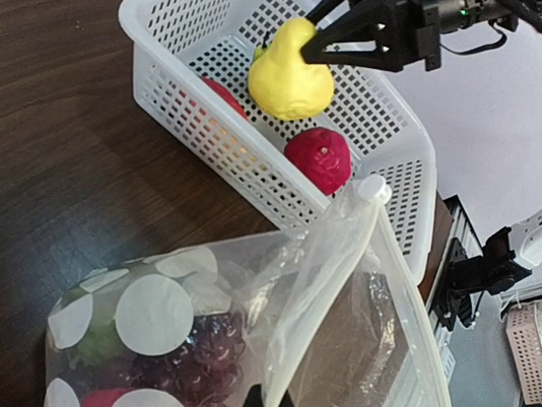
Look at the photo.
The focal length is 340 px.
Operator: what's the real distance point (16, 120) to point (410, 15)
Measure in millimetres. Return JSON.
Robot: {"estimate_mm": 316}
Operator: how far away is point (529, 164) from the camera in this shot
Measure in millimetres. Return JSON.
Robot: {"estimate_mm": 561}
Operator: quick q: point (148, 243) farther from cam than point (410, 15)? Return JSON.
Robot: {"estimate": true}
Operator: Depth estimate for point (210, 60), please. Measure in millimetres. Return JSON.
Robot: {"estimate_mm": 376}
Operator: What's the distance from my viewpoint to point (129, 7) in millimetres? Return JSON.
Robot: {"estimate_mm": 203}
Operator: Are the camera and point (16, 120) separated by more than 400 mm? Return JSON.
Robot: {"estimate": false}
Operator: Compute the depth of point (5, 187) in camera coordinates. Measure in millimetres. Return JSON.
Robot: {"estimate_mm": 204}
Operator: what is distance between point (148, 243) and point (129, 7)
Measure in millimetres. Return JSON.
Robot: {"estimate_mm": 183}
